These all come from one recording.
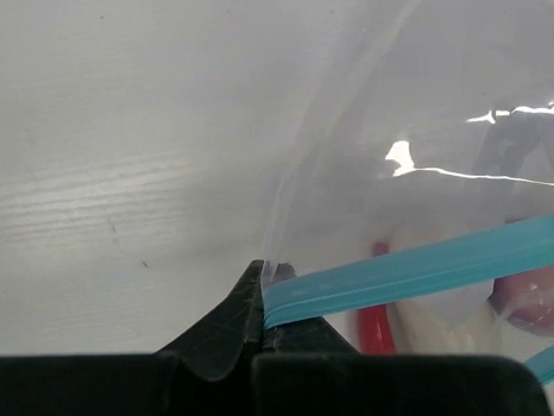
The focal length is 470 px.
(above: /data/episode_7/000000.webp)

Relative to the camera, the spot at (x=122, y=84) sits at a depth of 29 cm.
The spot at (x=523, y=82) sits 32 cm from the camera.
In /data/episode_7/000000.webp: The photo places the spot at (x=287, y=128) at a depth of 30 cm.
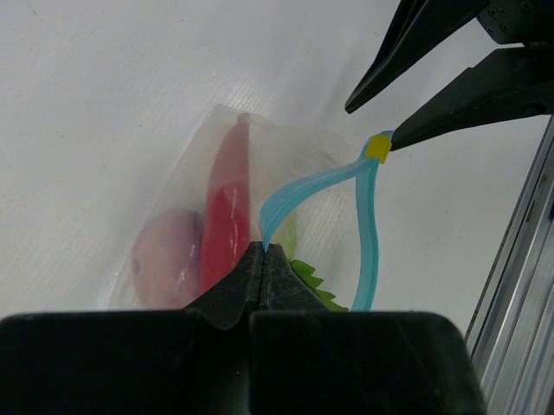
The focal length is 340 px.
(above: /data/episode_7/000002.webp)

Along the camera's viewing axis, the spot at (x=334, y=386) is 3 cm out.
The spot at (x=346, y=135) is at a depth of 33 cm.
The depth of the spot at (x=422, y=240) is 34 cm.
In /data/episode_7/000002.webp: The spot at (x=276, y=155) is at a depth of 31 cm.
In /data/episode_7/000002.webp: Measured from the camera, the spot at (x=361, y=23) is 35 cm away.
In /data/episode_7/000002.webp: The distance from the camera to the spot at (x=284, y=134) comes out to 31 cm.
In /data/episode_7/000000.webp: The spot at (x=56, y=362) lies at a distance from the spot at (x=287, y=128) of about 28 cm.
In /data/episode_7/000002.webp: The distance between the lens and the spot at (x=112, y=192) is 27 cm.
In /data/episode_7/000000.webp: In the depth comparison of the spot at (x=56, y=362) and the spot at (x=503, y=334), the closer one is the spot at (x=56, y=362).
